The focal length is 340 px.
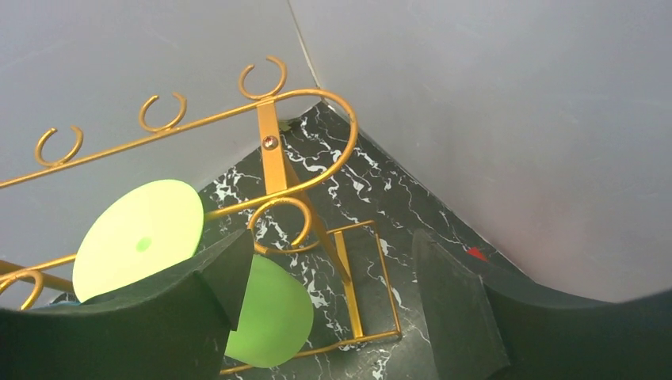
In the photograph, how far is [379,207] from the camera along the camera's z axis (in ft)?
1.775

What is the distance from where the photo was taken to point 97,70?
0.410 meters

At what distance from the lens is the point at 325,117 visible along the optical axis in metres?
0.647

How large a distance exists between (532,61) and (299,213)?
0.404 meters

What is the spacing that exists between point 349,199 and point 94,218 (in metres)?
0.403

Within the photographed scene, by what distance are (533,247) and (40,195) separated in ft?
2.072

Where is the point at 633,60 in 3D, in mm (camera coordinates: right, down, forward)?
(155, -69, 177)

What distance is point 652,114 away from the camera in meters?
0.187

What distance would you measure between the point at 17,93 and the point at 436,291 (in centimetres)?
48.9

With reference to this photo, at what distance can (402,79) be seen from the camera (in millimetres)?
376

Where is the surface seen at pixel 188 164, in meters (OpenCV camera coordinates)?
(-0.253, -0.050, 0.584)

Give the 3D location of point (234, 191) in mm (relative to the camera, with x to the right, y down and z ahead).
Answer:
(-180, -4, 607)

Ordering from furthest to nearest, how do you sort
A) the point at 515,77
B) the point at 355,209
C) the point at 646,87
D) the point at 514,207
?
1. the point at 355,209
2. the point at 514,207
3. the point at 515,77
4. the point at 646,87

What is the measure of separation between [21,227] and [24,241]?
0.088ft

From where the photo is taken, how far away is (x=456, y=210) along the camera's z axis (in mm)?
502

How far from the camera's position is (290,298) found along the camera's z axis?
0.906 ft

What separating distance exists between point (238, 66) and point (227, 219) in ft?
0.816

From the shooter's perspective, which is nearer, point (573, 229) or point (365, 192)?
point (573, 229)

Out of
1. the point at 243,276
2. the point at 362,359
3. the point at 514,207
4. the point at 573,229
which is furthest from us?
the point at 362,359

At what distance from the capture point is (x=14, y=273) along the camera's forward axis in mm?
193

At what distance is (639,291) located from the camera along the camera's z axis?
290mm

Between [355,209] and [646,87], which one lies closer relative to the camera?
[646,87]
